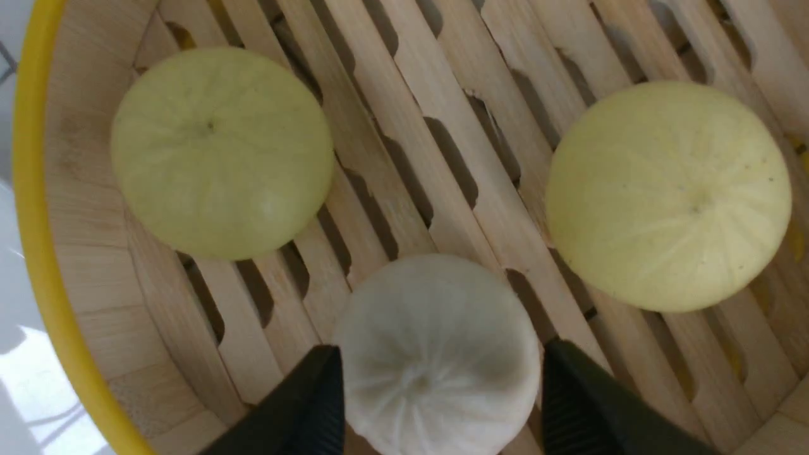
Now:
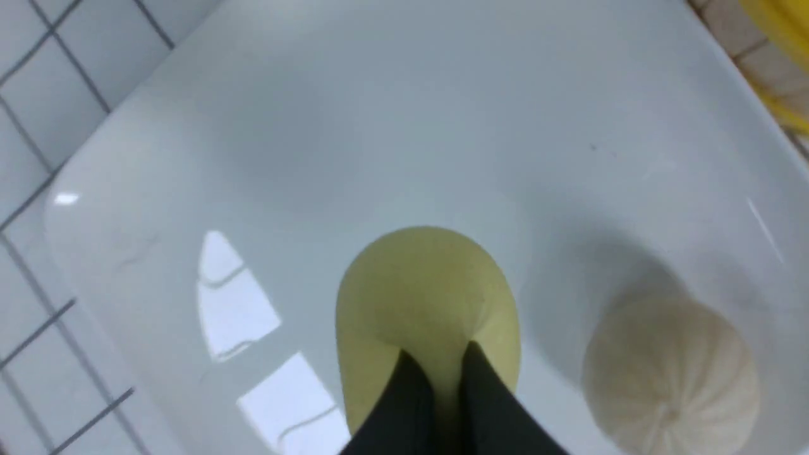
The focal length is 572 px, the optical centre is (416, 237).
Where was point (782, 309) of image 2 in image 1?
out of view
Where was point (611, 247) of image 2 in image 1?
out of view
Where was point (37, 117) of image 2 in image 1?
out of view
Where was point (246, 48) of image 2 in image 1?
out of view
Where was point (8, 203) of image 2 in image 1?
out of view
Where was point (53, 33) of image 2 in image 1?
out of view
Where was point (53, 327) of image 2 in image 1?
out of view
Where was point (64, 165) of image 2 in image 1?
out of view
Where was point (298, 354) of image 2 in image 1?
out of view
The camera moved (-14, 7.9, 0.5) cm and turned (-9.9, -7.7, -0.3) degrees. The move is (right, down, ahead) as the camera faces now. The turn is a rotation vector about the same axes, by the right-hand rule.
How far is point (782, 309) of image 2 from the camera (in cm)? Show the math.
Same point in image 1: out of view, so can't triangulate
Estimated depth ≈ 19.5 cm
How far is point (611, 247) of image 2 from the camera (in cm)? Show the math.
Same point in image 1: out of view, so can't triangulate
Estimated depth ≈ 21.3 cm
